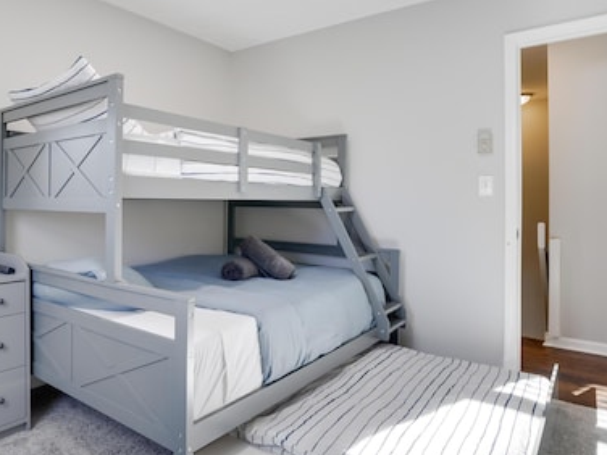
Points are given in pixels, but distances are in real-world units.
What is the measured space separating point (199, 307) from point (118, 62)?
1.88 m

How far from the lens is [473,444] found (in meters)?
1.88

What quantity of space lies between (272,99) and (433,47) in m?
1.31

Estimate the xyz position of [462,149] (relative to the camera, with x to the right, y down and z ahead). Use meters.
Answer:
(0.99, -0.52, 3.07)

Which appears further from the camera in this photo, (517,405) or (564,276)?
(564,276)

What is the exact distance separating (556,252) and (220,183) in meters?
3.10

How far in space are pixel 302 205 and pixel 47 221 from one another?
76.1 inches

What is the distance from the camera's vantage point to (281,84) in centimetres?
371

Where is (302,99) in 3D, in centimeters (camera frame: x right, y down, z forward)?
(-3, -105, 362)

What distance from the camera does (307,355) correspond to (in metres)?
2.29

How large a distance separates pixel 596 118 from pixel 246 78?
2.80 m

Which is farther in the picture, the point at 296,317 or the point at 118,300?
the point at 296,317

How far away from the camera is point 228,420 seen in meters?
1.75

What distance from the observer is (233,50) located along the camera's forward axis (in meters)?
3.92

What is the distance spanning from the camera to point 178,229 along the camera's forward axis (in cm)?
345

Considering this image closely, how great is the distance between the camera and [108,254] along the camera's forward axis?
66.1 inches

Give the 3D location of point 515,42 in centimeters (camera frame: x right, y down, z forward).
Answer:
(125, -114, 292)

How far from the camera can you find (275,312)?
2108mm

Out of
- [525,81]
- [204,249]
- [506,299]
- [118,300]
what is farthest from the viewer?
[525,81]

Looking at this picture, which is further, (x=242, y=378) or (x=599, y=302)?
(x=599, y=302)

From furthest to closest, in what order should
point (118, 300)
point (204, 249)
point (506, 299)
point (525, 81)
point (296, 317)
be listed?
point (525, 81), point (204, 249), point (506, 299), point (296, 317), point (118, 300)

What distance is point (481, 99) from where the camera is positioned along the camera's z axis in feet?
9.84

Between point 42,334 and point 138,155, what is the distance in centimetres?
110
